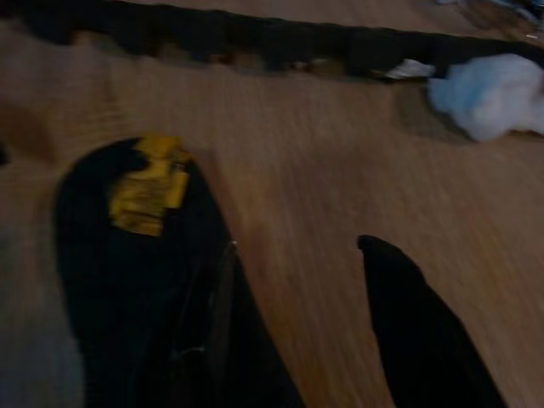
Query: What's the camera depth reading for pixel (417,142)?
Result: Around 220 mm.
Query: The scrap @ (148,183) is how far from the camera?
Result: Its depth is about 160 mm.
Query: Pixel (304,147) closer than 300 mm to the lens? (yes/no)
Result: Yes.
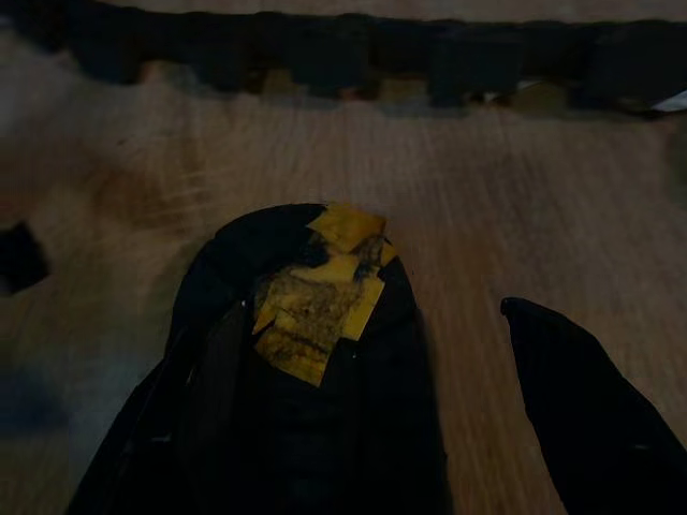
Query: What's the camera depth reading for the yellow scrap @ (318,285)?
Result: Around 121 mm.
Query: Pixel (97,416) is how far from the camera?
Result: Its depth is about 129 mm.
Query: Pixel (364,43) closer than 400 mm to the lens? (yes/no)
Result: Yes.
